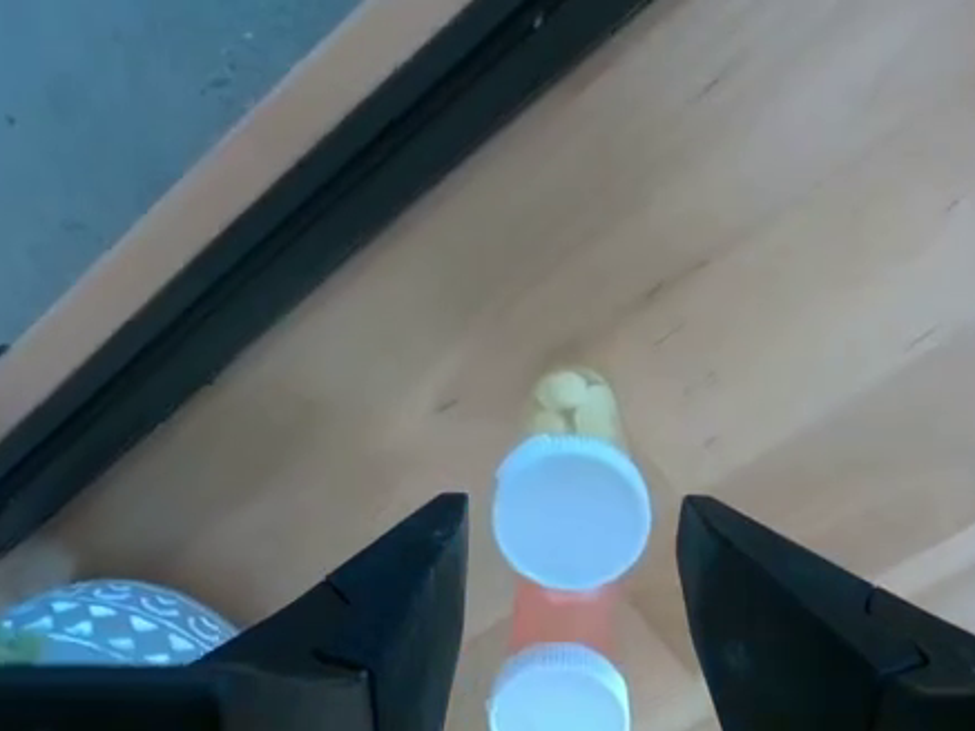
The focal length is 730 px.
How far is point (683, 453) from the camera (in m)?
0.173
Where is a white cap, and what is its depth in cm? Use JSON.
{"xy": [561, 689], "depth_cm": 12.8}
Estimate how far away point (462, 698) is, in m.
0.197
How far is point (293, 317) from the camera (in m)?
0.167
